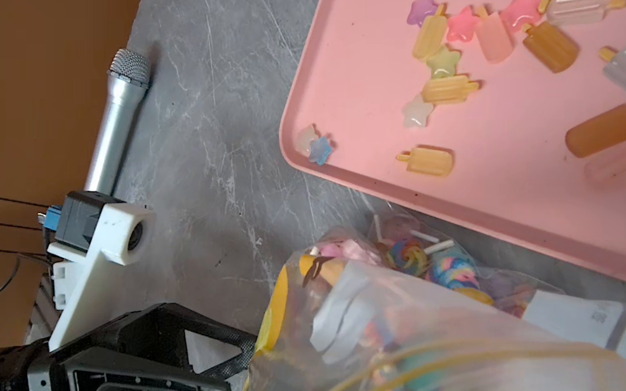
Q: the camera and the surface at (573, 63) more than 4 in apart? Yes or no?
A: Yes
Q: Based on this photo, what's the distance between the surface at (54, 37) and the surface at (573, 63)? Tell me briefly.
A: Just about 25.1 in.
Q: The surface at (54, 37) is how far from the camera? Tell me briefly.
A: Looks like 23.3 in.
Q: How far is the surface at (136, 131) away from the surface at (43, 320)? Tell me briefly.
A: Somewhere around 12.4 in.
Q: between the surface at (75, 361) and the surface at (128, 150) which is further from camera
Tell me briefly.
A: The surface at (128, 150) sits farther back.
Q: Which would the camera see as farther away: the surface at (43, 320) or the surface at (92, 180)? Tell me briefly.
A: It would be the surface at (43, 320).
